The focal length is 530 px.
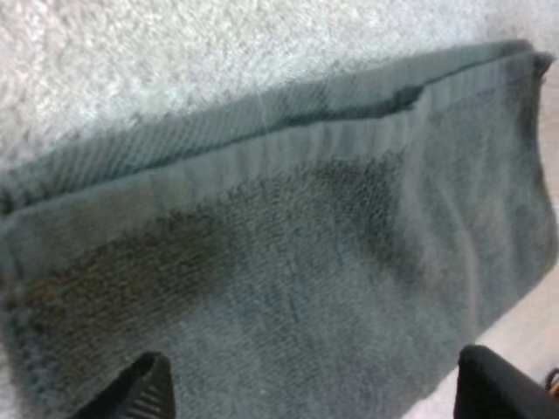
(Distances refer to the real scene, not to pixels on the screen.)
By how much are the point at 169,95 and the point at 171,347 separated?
0.07 metres

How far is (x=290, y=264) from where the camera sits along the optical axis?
0.20m

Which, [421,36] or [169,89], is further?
[421,36]

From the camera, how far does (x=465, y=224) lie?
0.966 feet

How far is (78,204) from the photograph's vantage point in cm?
13.2

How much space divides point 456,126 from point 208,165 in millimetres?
158

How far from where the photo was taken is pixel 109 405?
0.08m

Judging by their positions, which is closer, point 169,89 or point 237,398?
point 169,89

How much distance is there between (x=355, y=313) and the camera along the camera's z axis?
0.23 m

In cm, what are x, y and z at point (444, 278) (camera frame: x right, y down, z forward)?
(8.2, 3.2, 28.5)

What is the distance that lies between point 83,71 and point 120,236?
43mm

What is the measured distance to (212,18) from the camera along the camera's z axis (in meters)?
0.15

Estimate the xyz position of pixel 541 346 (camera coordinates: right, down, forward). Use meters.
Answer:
(0.224, 0.114, 0.480)

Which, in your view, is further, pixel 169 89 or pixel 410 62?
pixel 410 62

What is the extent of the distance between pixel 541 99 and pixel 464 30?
123 millimetres

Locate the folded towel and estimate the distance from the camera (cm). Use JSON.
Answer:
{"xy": [288, 261], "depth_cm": 19.4}

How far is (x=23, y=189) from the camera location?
12.2 centimetres

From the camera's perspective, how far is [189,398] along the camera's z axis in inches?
6.75
